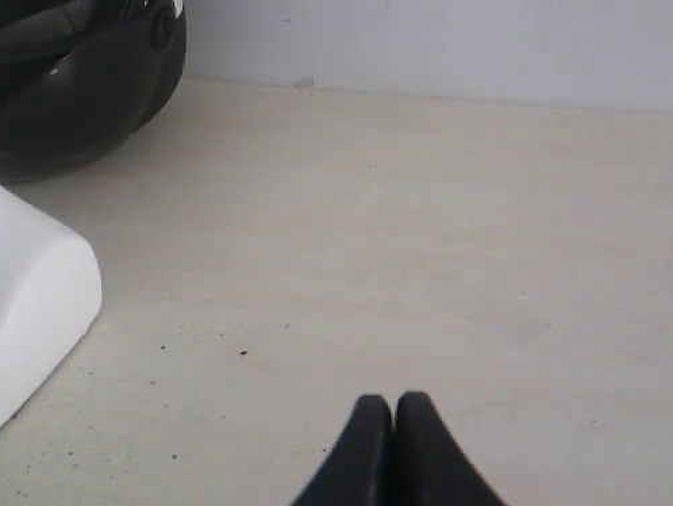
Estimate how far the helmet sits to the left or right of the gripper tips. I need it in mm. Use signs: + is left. +199
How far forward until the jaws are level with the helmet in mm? 348
